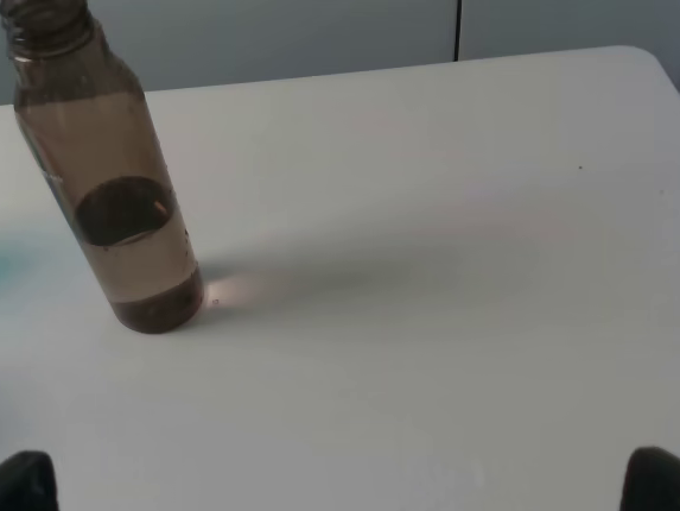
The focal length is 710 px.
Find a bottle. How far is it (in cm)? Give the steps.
Pixel: (81, 109)
Edge pixels: (45, 178), (157, 141)
Span in the image = √((157 − 45)² + (178 − 141)²) = 118 px
Physical span ≈ 6.1 cm
Depth = focal length × physical span ÷ span in the image = 710 × 6.1 ÷ 118 = 36.7 cm
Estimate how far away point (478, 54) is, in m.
0.766
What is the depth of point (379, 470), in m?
0.369
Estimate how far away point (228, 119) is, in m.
0.615
